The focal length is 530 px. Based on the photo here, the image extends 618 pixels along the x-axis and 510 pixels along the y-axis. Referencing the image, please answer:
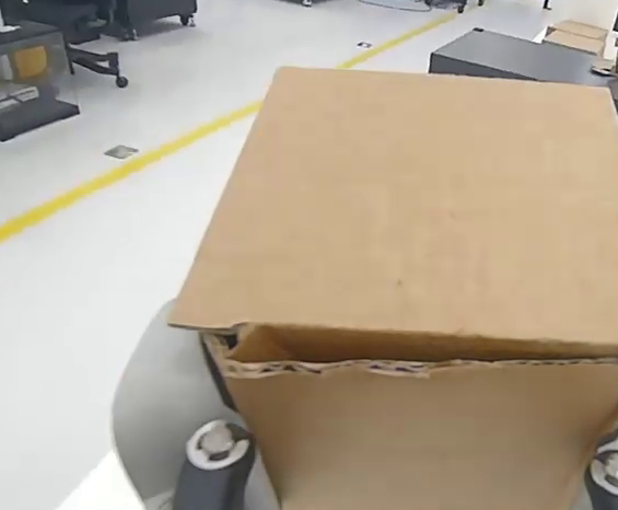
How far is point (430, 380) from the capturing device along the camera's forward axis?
0.080m

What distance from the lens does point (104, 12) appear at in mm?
3571

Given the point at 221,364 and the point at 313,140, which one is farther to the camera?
the point at 313,140

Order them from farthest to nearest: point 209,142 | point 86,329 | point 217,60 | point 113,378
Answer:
point 217,60
point 209,142
point 86,329
point 113,378

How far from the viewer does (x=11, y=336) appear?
66.37 inches

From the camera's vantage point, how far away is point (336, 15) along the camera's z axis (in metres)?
5.628

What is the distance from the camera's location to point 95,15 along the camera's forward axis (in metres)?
3.520

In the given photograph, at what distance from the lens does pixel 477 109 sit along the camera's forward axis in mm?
115

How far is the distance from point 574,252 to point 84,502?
590 millimetres

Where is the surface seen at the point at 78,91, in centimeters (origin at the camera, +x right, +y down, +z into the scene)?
(-129.6, -91.7, 341.2)

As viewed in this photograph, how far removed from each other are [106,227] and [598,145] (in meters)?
2.247

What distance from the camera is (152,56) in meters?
4.079

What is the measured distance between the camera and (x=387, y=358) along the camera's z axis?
0.265ft

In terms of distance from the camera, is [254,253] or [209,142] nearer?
[254,253]

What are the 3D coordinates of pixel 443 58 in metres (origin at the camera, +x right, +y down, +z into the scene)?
(0.291, -0.427, 1.164)

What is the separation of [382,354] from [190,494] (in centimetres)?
3.7

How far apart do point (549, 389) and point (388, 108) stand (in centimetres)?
6.9

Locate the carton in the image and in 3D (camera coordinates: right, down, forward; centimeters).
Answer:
(422, 300), at (1.7, 0.7, 8.0)
